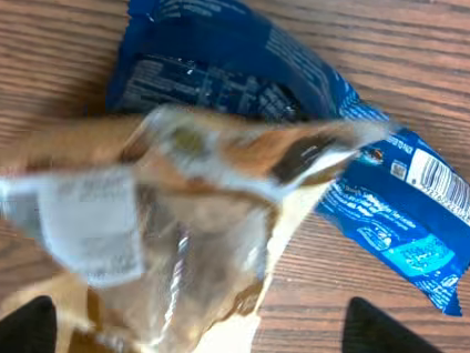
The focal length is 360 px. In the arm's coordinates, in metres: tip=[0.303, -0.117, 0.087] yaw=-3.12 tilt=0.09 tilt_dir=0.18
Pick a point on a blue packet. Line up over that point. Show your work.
Blue packet: pixel (207, 56)
Going straight down, the gripper lands at: (210, 171)
Error right in the picture: about -0.001 m
Error up in the picture: about 0.059 m
Picture right, in the arm's axes = (cos(yaw), sin(yaw)) = (cos(-3.12), sin(-3.12)) = (-1.000, -0.022)
Picture up, in the arm's axes = (-sin(yaw), cos(yaw)) = (0.022, -1.000)
Move = error right * picture right + error up * picture up = -0.001 * (-1.000, -0.022) + 0.059 * (0.022, -1.000) = (0.002, -0.059) m
New position = tip + move = (0.303, -0.117) + (0.002, -0.059) = (0.305, -0.176) m
Length of the move = sqrt(0.002^2 + (-0.059)^2) = 0.059 m
Lined up to begin with (within 0.02 m)? 0.059 >= 0.02, so no
